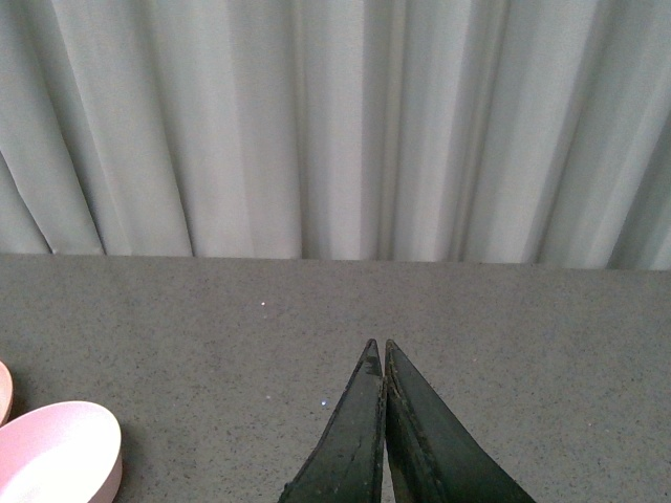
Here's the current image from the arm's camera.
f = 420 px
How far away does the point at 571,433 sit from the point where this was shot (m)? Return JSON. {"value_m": 0.393}
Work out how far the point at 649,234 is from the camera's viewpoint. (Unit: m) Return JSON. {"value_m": 0.629}
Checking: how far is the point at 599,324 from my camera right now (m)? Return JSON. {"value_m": 0.525}
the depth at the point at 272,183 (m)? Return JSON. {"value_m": 0.587}
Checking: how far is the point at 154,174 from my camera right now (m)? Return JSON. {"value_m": 0.576}
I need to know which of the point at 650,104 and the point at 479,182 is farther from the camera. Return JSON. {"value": "point at 479,182"}
